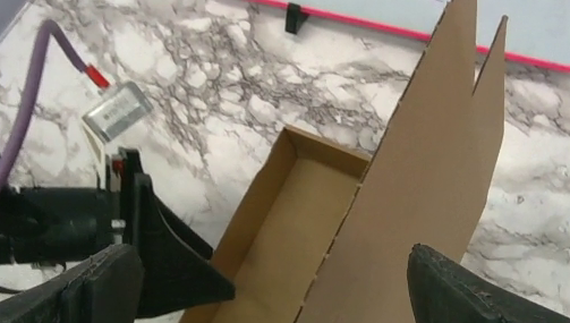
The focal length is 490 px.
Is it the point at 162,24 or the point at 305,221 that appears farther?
the point at 162,24

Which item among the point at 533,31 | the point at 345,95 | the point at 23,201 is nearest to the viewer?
the point at 23,201

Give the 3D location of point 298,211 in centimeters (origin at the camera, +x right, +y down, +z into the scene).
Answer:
(1.3, 4.9, 47.7)

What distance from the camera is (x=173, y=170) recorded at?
530 millimetres

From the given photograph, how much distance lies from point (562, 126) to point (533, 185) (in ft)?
0.202

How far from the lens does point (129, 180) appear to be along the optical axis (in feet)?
1.078

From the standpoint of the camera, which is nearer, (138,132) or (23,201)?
(23,201)

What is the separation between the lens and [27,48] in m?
0.647

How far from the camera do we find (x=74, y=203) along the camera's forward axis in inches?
13.24

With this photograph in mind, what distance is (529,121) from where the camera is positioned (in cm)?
44.9

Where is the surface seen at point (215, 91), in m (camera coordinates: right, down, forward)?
(-0.076, -0.077, 0.549)

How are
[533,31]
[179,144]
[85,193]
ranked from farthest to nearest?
[179,144] → [533,31] → [85,193]

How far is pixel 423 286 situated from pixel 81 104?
1.812ft

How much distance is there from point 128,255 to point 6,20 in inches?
28.06

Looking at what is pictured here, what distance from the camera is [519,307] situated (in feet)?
0.293

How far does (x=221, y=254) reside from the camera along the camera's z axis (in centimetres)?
44.6

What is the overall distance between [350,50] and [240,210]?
0.207m

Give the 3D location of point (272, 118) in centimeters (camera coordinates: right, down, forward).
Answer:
(-1.3, -4.4, 52.0)

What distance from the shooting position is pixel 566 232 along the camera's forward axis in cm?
41.0

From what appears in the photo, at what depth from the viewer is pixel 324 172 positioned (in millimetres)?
483

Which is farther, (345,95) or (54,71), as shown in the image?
(54,71)

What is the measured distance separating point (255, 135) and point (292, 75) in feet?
0.250

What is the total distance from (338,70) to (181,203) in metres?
0.214
